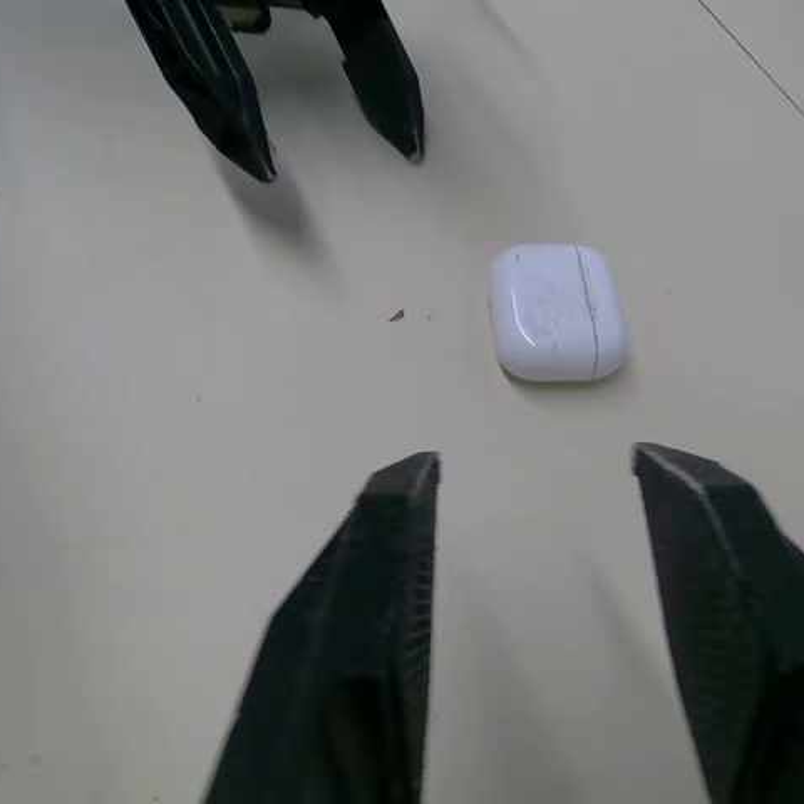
Operator: How far back from the lens is the case seen at column 555, row 310? Roughly is fine.
Robot: approx. 21 cm
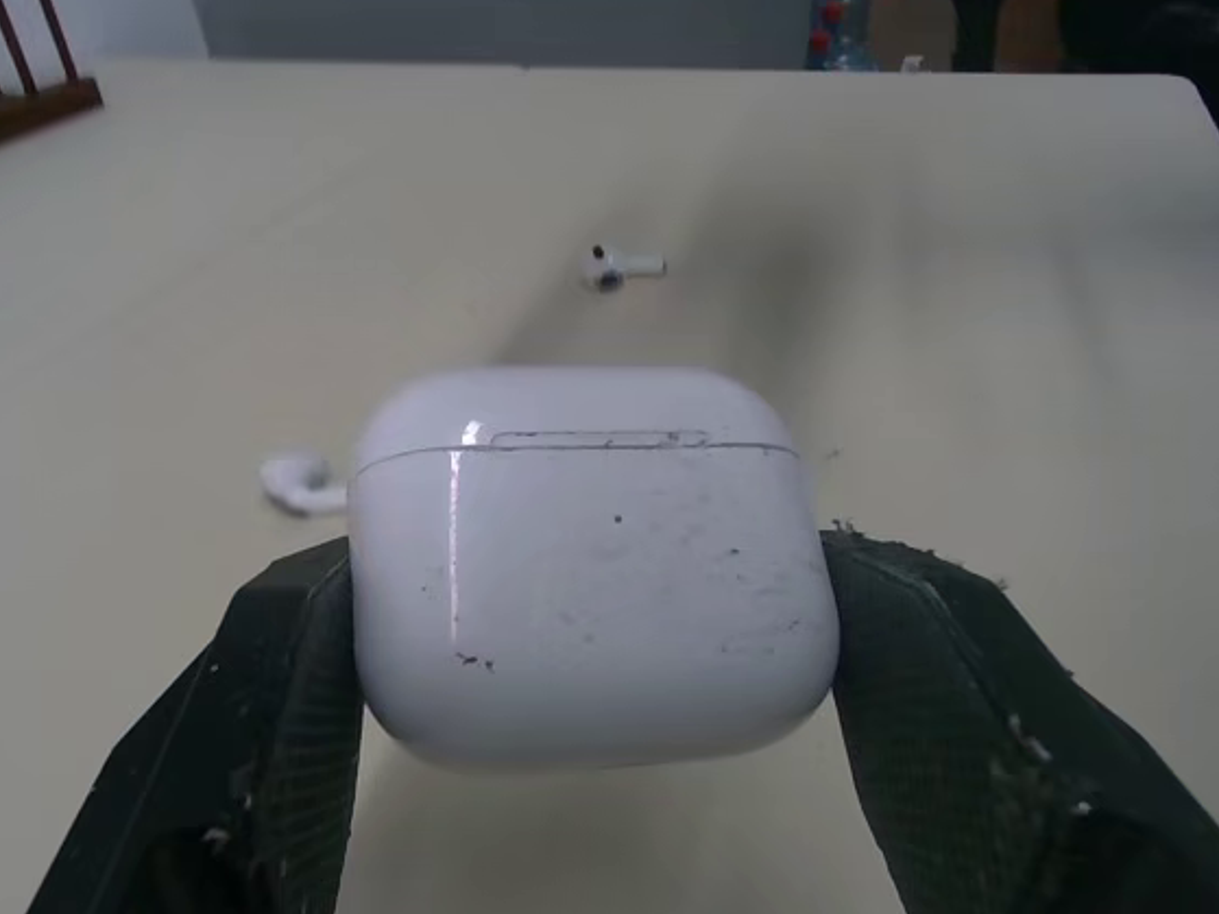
Operator: How far back from the lens is the case seen at column 585, row 566? Roughly is fine.
Robot: approx. 8 cm
